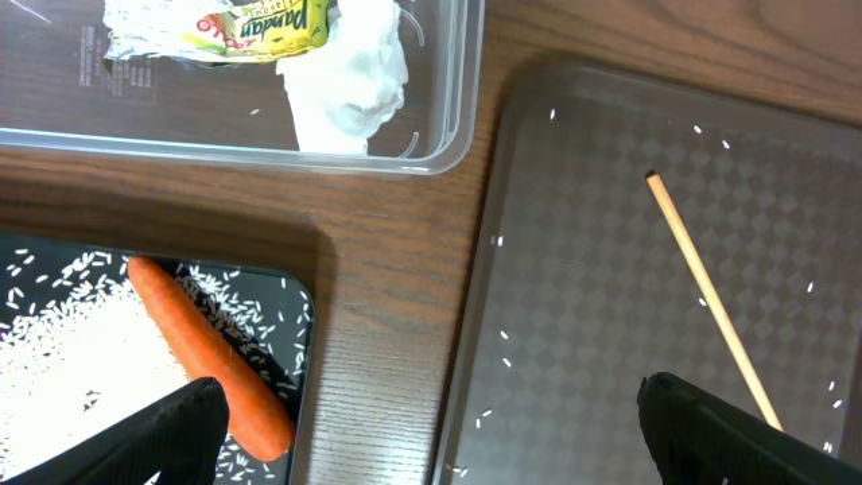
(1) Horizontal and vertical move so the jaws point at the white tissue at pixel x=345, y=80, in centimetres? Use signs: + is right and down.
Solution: [-5.0, -4.6]
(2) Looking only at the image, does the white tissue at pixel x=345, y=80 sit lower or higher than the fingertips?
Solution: higher
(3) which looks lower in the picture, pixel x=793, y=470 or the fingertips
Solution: pixel x=793, y=470
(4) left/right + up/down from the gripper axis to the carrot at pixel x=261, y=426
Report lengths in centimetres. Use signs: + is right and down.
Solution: [-9.7, 12.9]
